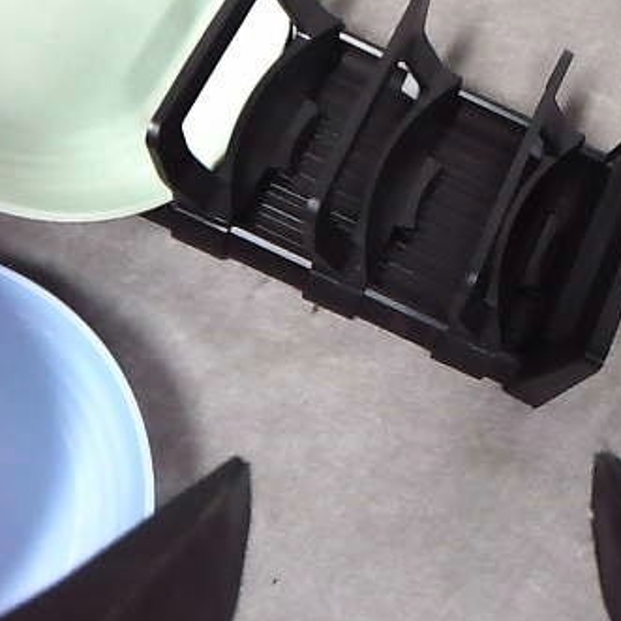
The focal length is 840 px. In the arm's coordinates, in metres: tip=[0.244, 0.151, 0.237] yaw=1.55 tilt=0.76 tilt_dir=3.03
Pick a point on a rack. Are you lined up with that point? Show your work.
Rack: at (424, 192)
Spot straight below the gripper: (366, 571)
Error right in the image ~ 0.019 m
Error up in the image ~ 0.152 m
Image right, in the arm's axes = (cos(yaw), sin(yaw)) = (cos(1.55), sin(1.55)) = (0.021, 1.000)
Image up, in the arm's axes = (-sin(yaw), cos(yaw)) = (-1.000, 0.021)
Move = error right * image right + error up * image up = 0.019 * (0.021, 1.000) + 0.152 * (-1.000, 0.021) = (-0.152, 0.022) m
New position = tip + move = (0.244, 0.151) + (-0.152, 0.022) = (0.092, 0.173) m
Length of the move = sqrt((-0.152)**2 + 0.022**2) = 0.154 m
Lined up (within 0.02 m)? 0.154 >= 0.02, so no
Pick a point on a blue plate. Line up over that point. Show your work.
Blue plate: at (14, 434)
Spot straight below the gripper: (366, 571)
Error right in the image ~ -0.131 m
Error up in the image ~ 0.043 m
Image right, in the arm's axes = (cos(yaw), sin(yaw)) = (cos(1.55), sin(1.55)) = (0.021, 1.000)
Image up, in the arm's axes = (-sin(yaw), cos(yaw)) = (-1.000, 0.021)
Move = error right * image right + error up * image up = -0.131 * (0.021, 1.000) + 0.043 * (-1.000, 0.021) = (-0.046, -0.130) m
New position = tip + move = (0.244, 0.151) + (-0.046, -0.130) = (0.198, 0.021) m
Length of the move = sqrt((-0.046)**2 + (-0.130)**2) = 0.138 m
Lined up before the move (within 0.02 m)? 0.138 >= 0.02, so no
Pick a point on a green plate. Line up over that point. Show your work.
Green plate: at (32, 2)
Spot straight below the gripper: (366, 571)
Error right in the image ~ -0.129 m
Error up in the image ~ 0.184 m
Image right, in the arm's axes = (cos(yaw), sin(yaw)) = (cos(1.55), sin(1.55)) = (0.021, 1.000)
Image up, in the arm's axes = (-sin(yaw), cos(yaw)) = (-1.000, 0.021)
Move = error right * image right + error up * image up = -0.129 * (0.021, 1.000) + 0.184 * (-1.000, 0.021) = (-0.187, -0.125) m
New position = tip + move = (0.244, 0.151) + (-0.187, -0.125) = (0.057, 0.026) m
Length of the move = sqrt((-0.187)**2 + (-0.125)**2) = 0.225 m
Lined up before the move (within 0.02 m)? 0.225 >= 0.02, so no
